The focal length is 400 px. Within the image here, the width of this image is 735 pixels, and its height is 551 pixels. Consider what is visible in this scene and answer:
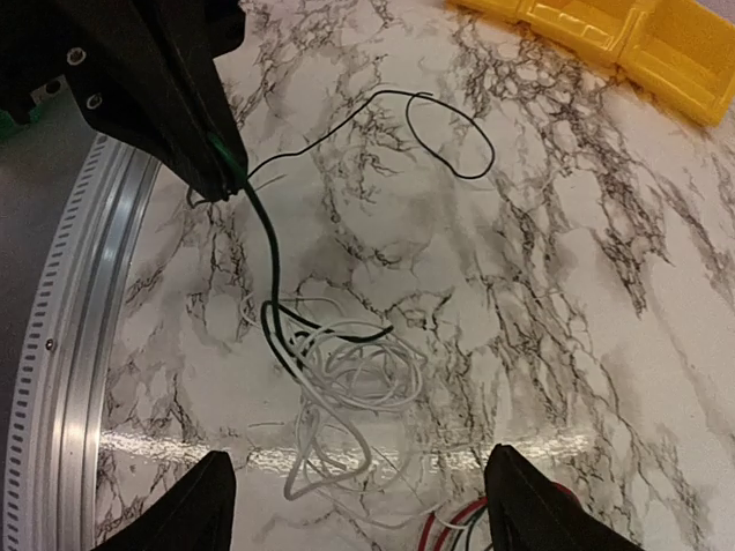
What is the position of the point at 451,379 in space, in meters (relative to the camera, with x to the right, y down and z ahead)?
(0.049, 0.061, 0.225)

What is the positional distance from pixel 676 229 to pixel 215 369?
35.7 centimetres

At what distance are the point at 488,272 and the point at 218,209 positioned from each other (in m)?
0.21

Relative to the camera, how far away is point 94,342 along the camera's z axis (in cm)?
26.4

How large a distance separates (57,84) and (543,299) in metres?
0.28

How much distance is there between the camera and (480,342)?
233 mm

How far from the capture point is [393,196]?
0.942ft

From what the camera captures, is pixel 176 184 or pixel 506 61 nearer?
pixel 176 184

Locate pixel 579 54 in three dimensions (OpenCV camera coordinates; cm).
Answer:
(23.4, -24.1, 34.9)

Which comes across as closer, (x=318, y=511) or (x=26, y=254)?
(x=318, y=511)

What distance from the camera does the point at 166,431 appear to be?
227 mm

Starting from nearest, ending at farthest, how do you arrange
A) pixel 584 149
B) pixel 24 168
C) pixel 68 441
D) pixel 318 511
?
pixel 318 511
pixel 68 441
pixel 584 149
pixel 24 168

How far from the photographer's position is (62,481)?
0.704ft

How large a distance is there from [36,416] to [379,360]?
294 mm

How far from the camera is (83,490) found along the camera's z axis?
21.1 centimetres

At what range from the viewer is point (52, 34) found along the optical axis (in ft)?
0.23

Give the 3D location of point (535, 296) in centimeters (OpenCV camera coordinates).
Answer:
(10.8, 1.3, 24.1)

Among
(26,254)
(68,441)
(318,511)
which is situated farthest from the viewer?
(26,254)

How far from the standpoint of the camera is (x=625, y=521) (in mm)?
170

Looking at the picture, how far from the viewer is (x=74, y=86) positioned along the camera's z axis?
9.1 centimetres

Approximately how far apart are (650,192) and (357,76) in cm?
28.9

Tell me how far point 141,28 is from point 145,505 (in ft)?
0.88

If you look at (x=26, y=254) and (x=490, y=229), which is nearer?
(x=490, y=229)
